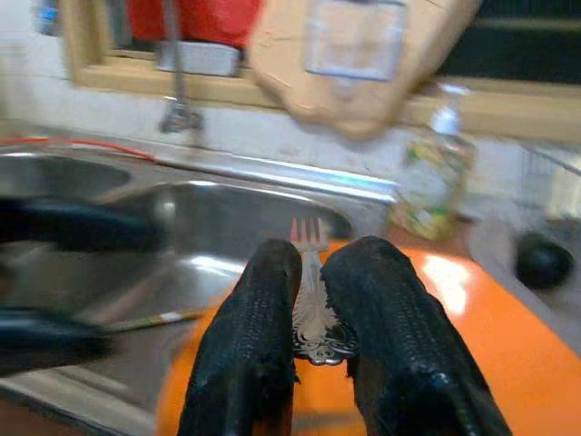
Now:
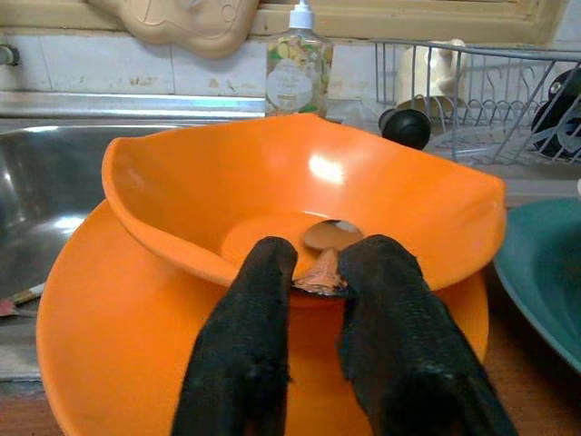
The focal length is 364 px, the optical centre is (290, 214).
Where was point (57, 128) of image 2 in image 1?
[214, 184]
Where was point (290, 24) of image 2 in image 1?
[435, 128]
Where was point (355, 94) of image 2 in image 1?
[498, 191]
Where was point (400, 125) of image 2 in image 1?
[536, 260]
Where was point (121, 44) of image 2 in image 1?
[279, 120]
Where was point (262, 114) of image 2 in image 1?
[390, 199]
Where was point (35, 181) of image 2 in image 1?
[189, 224]
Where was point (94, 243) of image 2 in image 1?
hidden
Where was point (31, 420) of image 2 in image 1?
out of view
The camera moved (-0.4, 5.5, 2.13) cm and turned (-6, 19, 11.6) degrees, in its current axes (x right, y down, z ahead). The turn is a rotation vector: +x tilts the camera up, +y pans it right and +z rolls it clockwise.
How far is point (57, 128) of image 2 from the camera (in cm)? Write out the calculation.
Same point in image 1: (214, 184)
Lens distortion: small
Without the rotation = (214, 184) rotated by (6, -19, -11.6) degrees = (62, 170)
Shift in y = 170 - 128 = 42 px
Pixels from centre = 170 - 214 = -44 px
Depth = (focal length * move down - pixels from centre * move ahead) / shift = (364 * 5.5 - (-44) * 2.13) / 42 = (2002 - (-93.72)) / 42 = 2095.72 / 42 = 49.9 cm
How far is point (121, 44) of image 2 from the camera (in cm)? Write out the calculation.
Same point in image 1: (279, 120)
Lens distortion: small
Without the rotation = (279, 120) rotated by (6, -19, -11.6) degrees = (124, 86)
Shift in y = 86 - 44 = 42 px
Pixels from centre = 86 - 214 = -128 px
Depth = (focal length * move down - pixels from centre * move ahead) / shift = (364 * 5.5 - (-128) * 2.13) / 42 = (2002 - (-272.64)) / 42 = 2274.64 / 42 = 54.2 cm
